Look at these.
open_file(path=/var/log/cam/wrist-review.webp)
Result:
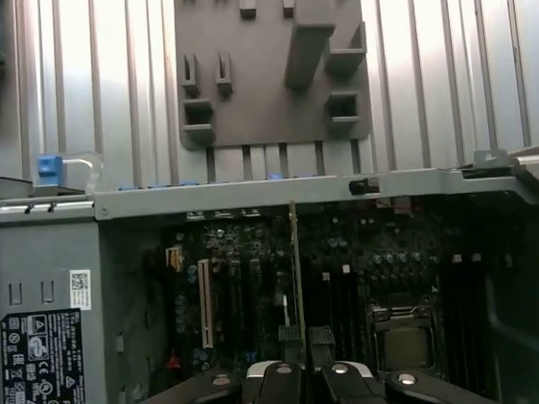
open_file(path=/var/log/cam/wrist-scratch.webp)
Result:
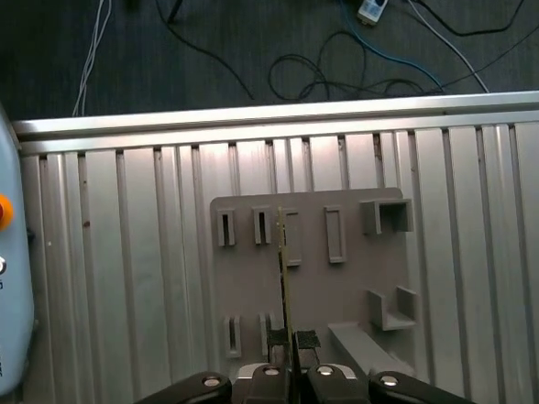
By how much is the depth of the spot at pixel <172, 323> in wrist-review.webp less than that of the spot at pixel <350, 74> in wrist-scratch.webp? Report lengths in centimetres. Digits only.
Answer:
88.8
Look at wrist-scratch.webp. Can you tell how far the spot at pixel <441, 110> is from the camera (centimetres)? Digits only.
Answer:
41.1
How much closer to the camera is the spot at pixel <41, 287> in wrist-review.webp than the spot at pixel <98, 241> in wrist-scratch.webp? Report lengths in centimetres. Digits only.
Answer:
13.3
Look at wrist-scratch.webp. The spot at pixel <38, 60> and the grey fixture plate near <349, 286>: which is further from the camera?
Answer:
spot at pixel <38, 60>
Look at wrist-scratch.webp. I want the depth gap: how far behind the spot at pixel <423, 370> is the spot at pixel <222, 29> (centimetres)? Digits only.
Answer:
85.7
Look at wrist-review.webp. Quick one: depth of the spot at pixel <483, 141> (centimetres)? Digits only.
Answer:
41.8
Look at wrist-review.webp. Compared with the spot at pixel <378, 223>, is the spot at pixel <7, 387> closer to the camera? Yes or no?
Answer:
Yes.
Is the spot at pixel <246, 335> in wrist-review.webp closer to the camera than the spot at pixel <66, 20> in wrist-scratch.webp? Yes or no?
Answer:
Yes.
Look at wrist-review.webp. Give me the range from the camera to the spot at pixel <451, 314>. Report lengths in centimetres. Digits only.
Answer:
38.9
